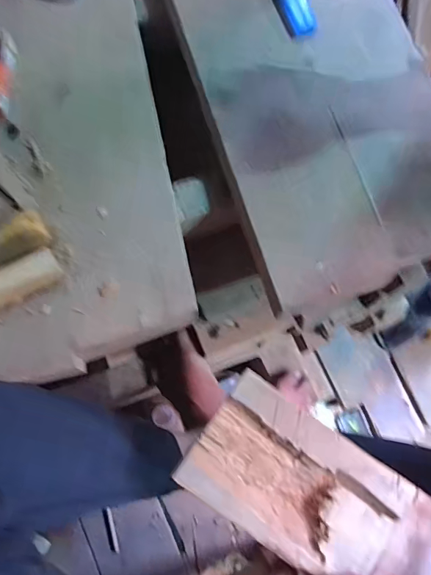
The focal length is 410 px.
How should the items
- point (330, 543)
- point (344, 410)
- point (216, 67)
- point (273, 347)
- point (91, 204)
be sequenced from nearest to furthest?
point (330, 543) → point (91, 204) → point (216, 67) → point (273, 347) → point (344, 410)

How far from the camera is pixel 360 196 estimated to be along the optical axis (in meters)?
0.421

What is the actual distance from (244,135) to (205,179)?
0.194ft

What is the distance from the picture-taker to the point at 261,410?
0.366 meters

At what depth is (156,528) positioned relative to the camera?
0.919 m

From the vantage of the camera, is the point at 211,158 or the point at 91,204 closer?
the point at 91,204

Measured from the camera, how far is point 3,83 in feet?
1.403

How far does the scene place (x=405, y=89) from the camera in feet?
1.504

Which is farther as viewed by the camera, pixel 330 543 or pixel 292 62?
pixel 292 62

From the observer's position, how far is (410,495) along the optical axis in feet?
1.189

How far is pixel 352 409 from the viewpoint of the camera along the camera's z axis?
1.016 m

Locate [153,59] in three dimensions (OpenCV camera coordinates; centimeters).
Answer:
(-7.0, -24.2, 47.9)

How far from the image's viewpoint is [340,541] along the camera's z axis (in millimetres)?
338

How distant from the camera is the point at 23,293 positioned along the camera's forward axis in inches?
14.61

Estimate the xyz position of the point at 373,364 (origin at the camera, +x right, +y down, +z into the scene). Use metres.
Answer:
(0.388, 0.198, 1.045)

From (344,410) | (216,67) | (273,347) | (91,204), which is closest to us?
(91,204)

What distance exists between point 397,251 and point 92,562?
94.4 cm

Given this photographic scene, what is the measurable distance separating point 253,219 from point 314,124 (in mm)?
123

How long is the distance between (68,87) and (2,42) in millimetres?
80

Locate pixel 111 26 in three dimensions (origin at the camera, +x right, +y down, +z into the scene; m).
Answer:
(-0.114, -0.276, 0.478)

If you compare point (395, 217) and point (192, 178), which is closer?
point (395, 217)

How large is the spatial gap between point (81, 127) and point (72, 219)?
0.341 ft

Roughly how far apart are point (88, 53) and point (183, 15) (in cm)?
10.8
